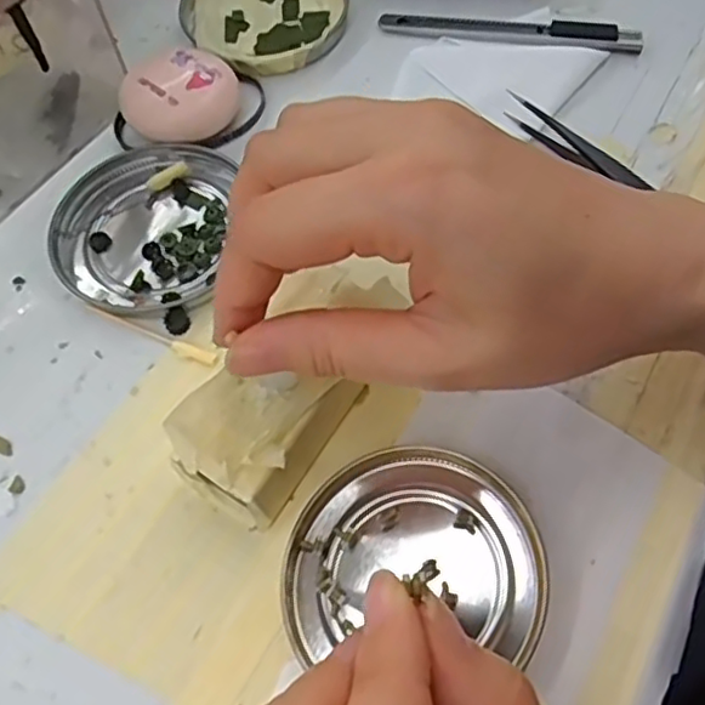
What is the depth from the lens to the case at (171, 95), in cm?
31.7
